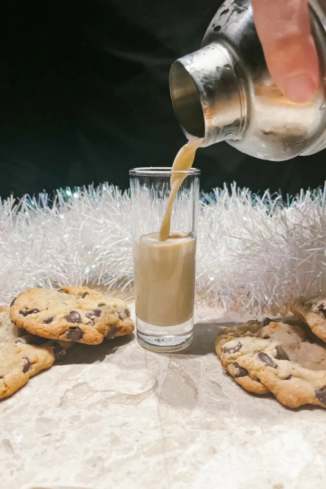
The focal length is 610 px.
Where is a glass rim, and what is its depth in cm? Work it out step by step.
Location: (161, 171)
Opposite edges: (129, 171), (200, 171)
Apparent size = 200 - 129 = 71 px
Real size: about 4.0 cm
Depth = focal length * real size / apparent size = 610 * 4.0 / 71 = 34.4 cm
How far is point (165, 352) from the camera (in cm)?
34.7
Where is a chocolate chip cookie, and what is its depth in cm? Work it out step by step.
Location: (72, 314)
Opposite edges: (10, 308), (131, 321)
Apparent size = sqrt((131 - 10)^2 + (321 - 308)^2) = 122 px
Real size: about 6.8 cm
Depth = focal length * real size / apparent size = 610 * 6.8 / 122 = 34.0 cm
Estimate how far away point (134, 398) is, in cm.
30.7
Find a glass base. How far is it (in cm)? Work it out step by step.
Location: (164, 336)
Opposite edges: (137, 336), (192, 336)
Apparent size = 192 - 137 = 55 px
Real size: about 3.2 cm
Depth = focal length * real size / apparent size = 610 * 3.2 / 55 = 35.5 cm
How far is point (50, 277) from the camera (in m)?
0.42
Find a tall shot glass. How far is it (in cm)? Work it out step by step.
Location: (164, 259)
Opposite edges: (163, 167), (165, 351)
Apparent size = sqrt((165 - 163)^2 + (351 - 167)^2) = 184 px
Real size: about 10.4 cm
Depth = focal length * real size / apparent size = 610 * 10.4 / 184 = 34.5 cm
